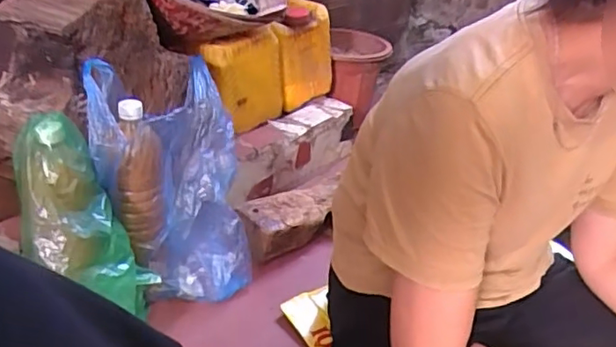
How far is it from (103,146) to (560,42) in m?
0.53

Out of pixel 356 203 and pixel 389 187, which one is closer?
pixel 389 187

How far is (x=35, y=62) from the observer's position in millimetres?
869

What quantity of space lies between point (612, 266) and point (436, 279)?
34.3 cm

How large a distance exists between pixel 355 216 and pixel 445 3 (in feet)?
4.55

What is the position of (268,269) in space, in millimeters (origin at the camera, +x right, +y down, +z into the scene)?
(-69, 169, 1021)

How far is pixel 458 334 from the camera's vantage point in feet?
1.98

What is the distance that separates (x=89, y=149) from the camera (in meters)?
0.72

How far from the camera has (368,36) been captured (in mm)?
1502

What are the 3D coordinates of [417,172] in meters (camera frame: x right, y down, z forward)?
(0.116, -0.001, 0.609)

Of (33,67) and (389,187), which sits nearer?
(389,187)

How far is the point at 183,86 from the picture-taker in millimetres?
1029

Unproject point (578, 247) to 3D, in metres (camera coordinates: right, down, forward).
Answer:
(0.373, 0.101, 0.796)

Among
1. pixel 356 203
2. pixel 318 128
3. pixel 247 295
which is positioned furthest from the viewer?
pixel 318 128

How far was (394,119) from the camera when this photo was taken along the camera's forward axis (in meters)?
0.65

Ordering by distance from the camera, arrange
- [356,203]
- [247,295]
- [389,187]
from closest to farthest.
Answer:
[389,187] < [356,203] < [247,295]

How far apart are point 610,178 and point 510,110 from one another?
0.28 m

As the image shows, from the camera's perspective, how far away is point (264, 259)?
1.01 meters

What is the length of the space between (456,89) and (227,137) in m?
0.47

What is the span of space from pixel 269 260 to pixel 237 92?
1.115 feet

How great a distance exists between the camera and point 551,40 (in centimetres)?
57.4

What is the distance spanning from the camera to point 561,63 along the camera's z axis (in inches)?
22.86
